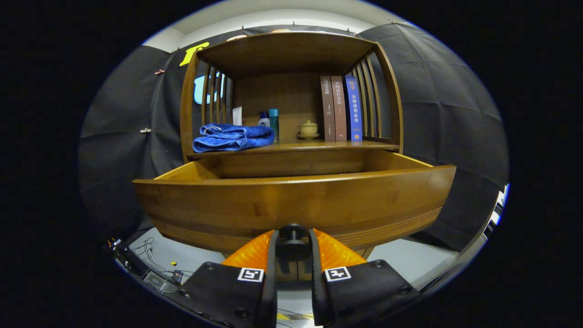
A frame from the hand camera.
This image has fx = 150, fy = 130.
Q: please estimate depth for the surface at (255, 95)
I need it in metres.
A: 0.565 m
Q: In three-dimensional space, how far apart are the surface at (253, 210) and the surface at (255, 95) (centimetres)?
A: 61.0 cm
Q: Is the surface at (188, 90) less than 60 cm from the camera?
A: Yep
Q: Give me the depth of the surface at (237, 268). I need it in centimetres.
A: 6.6 cm
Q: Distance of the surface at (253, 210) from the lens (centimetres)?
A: 14.4 cm
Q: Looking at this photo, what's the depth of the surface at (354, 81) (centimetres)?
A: 39.0 cm
